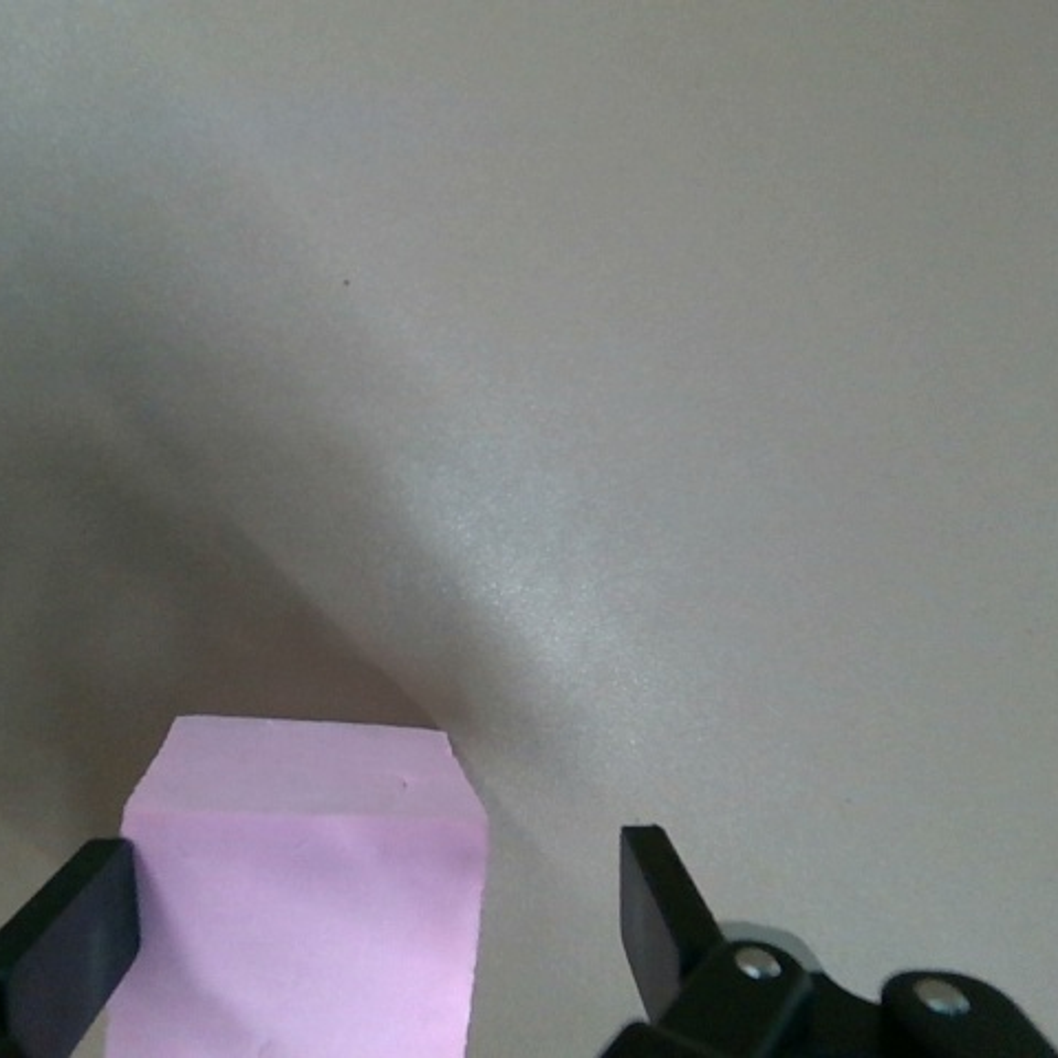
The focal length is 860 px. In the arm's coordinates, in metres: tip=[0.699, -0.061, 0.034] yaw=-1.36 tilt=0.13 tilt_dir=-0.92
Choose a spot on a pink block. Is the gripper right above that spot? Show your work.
Pink block: pixel (311, 854)
Spot straight below the gripper: (381, 842)
Gap right in the picture ≈ -0.013 m
Gap up in the picture ≈ 0.006 m
Picture right, in the arm's axes = (cos(yaw), sin(yaw)) = (cos(-1.36), sin(-1.36)) = (0.209, -0.978)
Picture up, in the arm's axes = (-sin(yaw), cos(yaw)) = (0.978, 0.209)
Move = gap right * picture right + gap up * picture up = -0.013 * (0.209, -0.978) + 0.006 * (0.978, 0.209) = (0.003, 0.014) m
New position = tip + move = (0.699, -0.061) + (0.003, 0.014) = (0.702, -0.047) m
Distance to move = sqrt(0.003^2 + 0.014^2) = 0.014 m
Lined up (within 0.02 m)? 0.014 < 0.02, so yes
